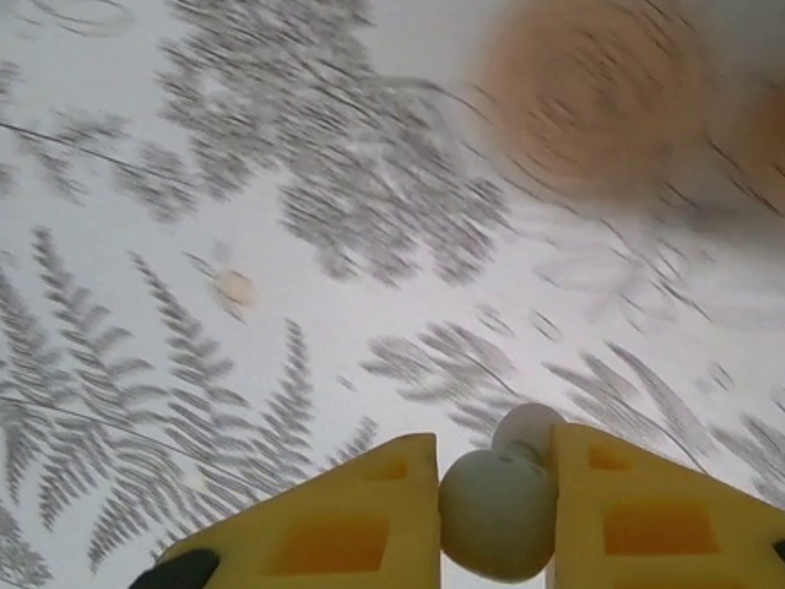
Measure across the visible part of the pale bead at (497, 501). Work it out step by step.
Physical span ≈ 1.4 cm
Edges: (497, 451), (497, 579)
Span in pixels = 579 − 451 = 128 px
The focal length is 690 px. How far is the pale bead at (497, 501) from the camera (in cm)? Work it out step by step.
Depth = focal length × physical span ÷ span in pixels = 690 × 1.4 ÷ 128 = 7.5 cm
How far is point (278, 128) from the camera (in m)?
0.14
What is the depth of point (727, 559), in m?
0.06
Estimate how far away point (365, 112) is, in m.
0.14
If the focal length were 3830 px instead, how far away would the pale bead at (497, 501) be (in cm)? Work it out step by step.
Depth = focal length × physical span ÷ span in pixels = 3830 × 1.4 ÷ 128 = 41.9 cm
